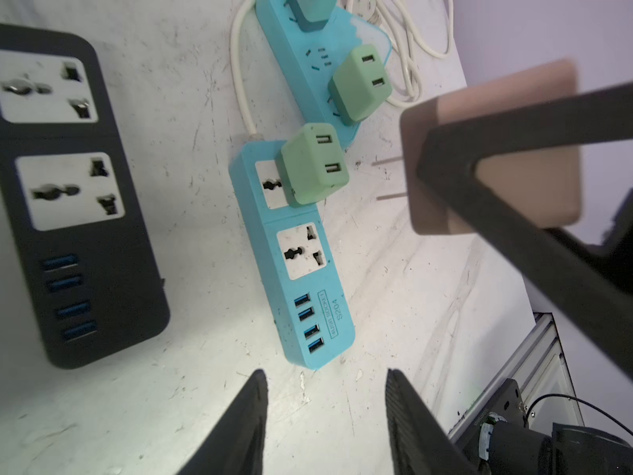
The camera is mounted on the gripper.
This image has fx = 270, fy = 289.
Say the depth of the spot at (148, 448). (in mm) A rough figure will do. Just the number.
160
Depth estimate for the pink plug at (533, 193), please. (in mm) A rough figure will do. Just the number.
69
the green adapter at (313, 168) further than 100 mm from cam
yes
How much is the distance from the black strip at (93, 246) to the green adapter at (313, 168) in mm? A rough figure will do. Just the number.
120
How distant is the pink plug at (533, 193) from the spot at (394, 74) in mm? A rough figure will do. Just the number.
355
Can you measure the spot at (392, 367) to the spot at (417, 323) in mm? A rough figure will do. Just the number.
57
